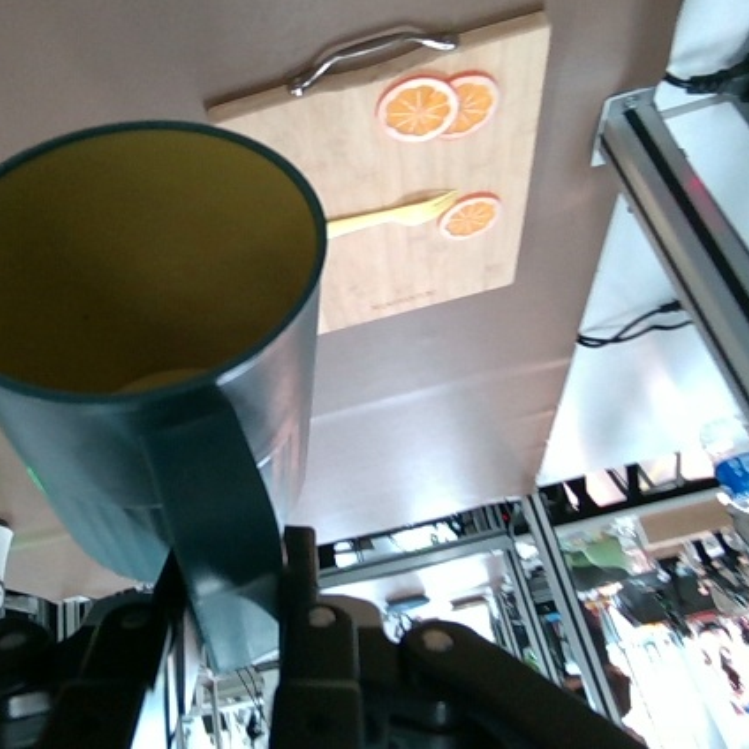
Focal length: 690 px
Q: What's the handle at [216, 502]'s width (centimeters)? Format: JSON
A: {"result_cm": 1.8}
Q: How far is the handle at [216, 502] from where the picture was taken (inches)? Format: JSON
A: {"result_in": 4.6}
